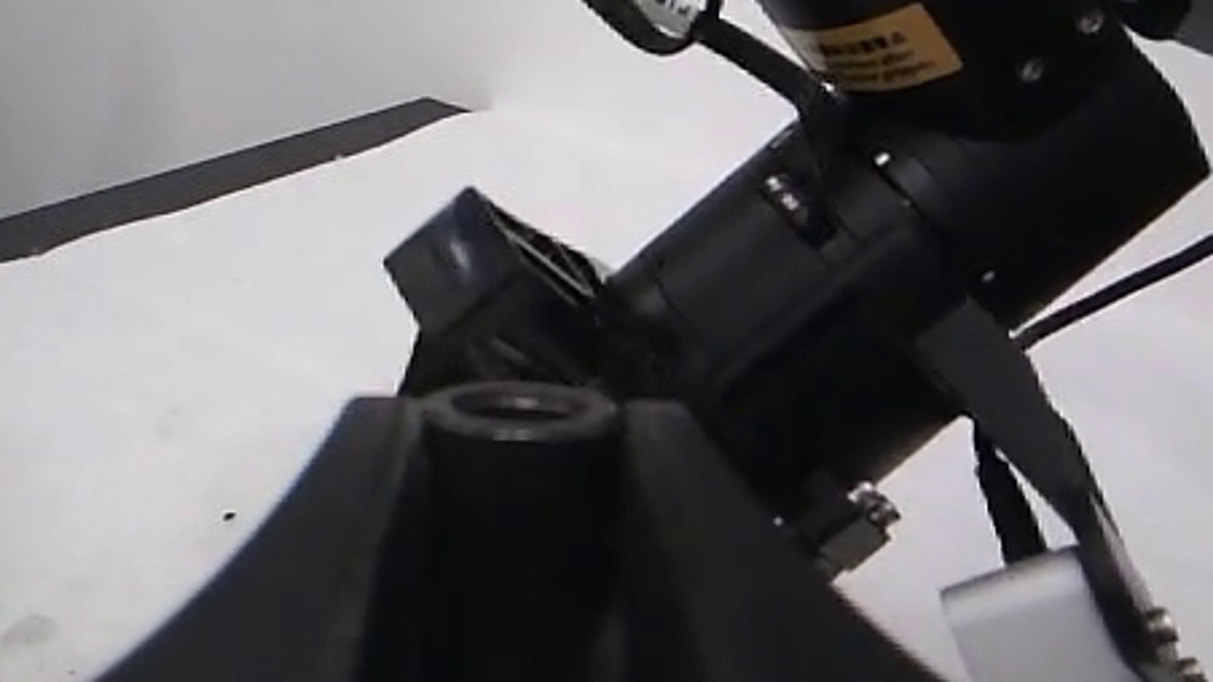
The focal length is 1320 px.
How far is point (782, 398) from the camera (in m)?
0.235
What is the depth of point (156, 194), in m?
0.757
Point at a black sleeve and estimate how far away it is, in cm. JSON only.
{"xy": [508, 635], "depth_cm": 10.5}
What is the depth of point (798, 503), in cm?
23.9
